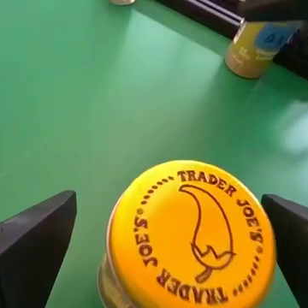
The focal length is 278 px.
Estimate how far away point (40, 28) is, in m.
0.264
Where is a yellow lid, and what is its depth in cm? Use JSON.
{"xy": [191, 231], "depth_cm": 7.5}
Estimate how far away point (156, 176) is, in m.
0.083
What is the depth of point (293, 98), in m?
0.278
